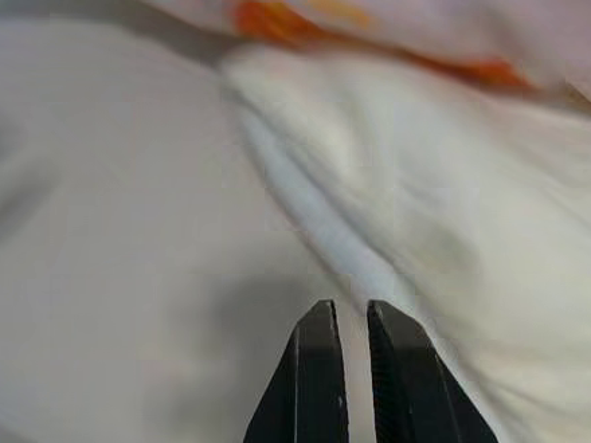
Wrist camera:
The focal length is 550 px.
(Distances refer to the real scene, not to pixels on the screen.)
From point [30, 384] to point [361, 160] it is 20.2 centimetres.
Point [351, 22] has a depth from the camera of 22.2 centimetres.
The actual distance between point [219, 189] and point [336, 62] is close to 9.9 centimetres.
Measured from the camera, point [451, 259] is 20.6 centimetres away.
Out of point [219, 189] and point [344, 204], the one further from the camera is point [219, 189].
As far as I can tell, point [361, 160] is 22.6 centimetres from the camera.
